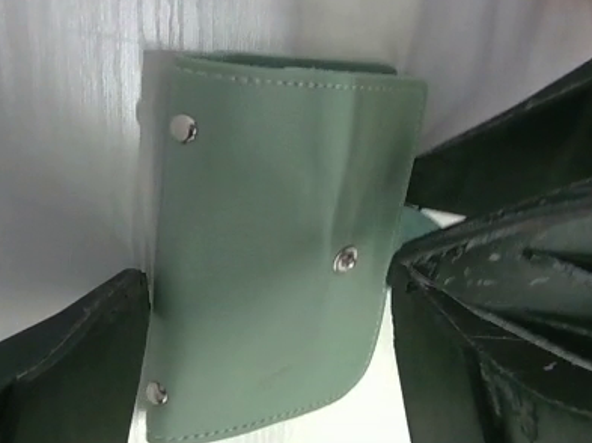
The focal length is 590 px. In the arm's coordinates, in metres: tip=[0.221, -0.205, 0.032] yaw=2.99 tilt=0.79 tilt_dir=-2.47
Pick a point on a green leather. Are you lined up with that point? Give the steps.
Green leather: at (291, 175)
Spot straight below the gripper: (254, 274)
Error right in the image ~ 0.010 m
Error up in the image ~ 0.026 m
Image right, in the arm's axes = (cos(yaw), sin(yaw)) = (cos(2.99), sin(2.99)) = (-0.989, 0.151)
Image up, in the arm's axes = (-sin(yaw), cos(yaw)) = (-0.151, -0.989)
Move = error right * image right + error up * image up = 0.010 * (-0.989, 0.151) + 0.026 * (-0.151, -0.989) = (-0.014, -0.024) m
Target = tip + move = (0.221, -0.205) + (-0.014, -0.024) = (0.207, -0.229) m
Distance to move = sqrt((-0.014)**2 + (-0.024)**2) = 0.028 m
Lined up (within 0.02 m)? 0.028 >= 0.02, so no
